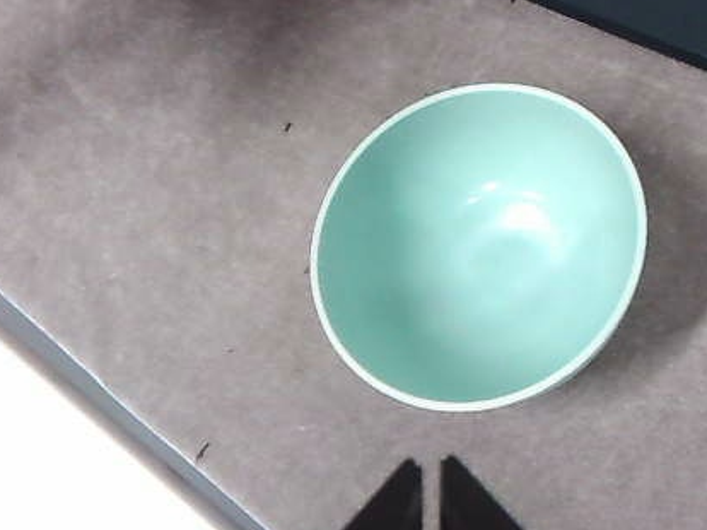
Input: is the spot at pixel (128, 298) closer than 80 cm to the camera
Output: Yes
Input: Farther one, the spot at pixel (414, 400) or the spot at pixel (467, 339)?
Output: The spot at pixel (467, 339)
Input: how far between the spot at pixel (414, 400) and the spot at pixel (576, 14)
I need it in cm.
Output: 19.0 cm
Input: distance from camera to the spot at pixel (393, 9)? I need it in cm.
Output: 38.1 cm
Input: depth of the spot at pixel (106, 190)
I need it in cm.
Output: 42.1 cm
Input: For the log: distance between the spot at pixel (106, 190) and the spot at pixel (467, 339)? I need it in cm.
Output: 21.9 cm
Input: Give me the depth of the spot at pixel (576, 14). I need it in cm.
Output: 33.5 cm
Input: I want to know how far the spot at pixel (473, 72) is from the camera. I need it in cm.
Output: 35.2 cm
